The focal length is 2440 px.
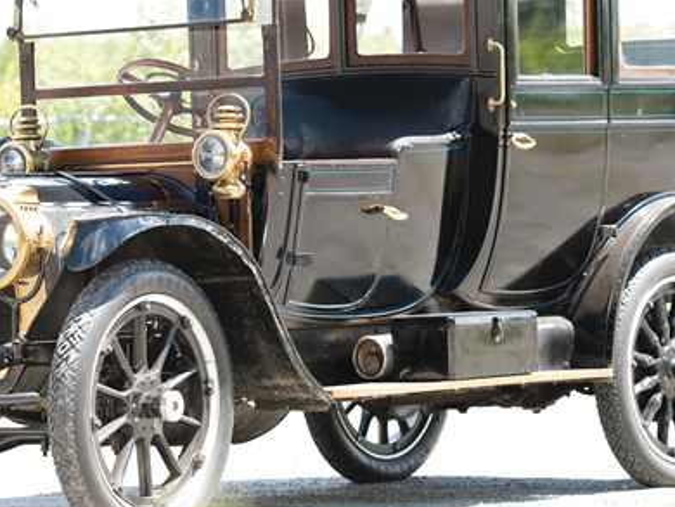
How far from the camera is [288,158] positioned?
31.3 feet

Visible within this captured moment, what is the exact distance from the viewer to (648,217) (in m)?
10.5

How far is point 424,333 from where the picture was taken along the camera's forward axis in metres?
9.75

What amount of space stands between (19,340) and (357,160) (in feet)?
5.87

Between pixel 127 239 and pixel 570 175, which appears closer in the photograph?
pixel 127 239

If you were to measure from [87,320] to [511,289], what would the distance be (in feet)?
8.76

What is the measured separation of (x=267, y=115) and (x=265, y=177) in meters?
0.25

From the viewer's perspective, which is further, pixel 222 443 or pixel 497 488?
pixel 497 488

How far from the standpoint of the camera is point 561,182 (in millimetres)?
10403

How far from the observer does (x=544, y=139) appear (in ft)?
33.8

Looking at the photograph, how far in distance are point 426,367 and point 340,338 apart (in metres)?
0.36

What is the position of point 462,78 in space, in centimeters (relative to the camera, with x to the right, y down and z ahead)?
(52, -73, 1015)

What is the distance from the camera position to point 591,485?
10.8 metres

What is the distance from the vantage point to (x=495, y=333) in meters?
9.87

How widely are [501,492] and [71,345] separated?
2.90m

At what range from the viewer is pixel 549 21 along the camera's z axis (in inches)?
409

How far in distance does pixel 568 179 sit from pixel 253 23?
1750 millimetres

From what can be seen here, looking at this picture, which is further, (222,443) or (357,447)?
(357,447)

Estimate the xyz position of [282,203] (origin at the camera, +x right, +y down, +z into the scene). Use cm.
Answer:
(-21, -19, 938)

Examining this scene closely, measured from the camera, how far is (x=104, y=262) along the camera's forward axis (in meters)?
8.88

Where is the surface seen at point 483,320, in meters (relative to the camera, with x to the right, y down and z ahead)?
(0.59, 0.27, 9.83)
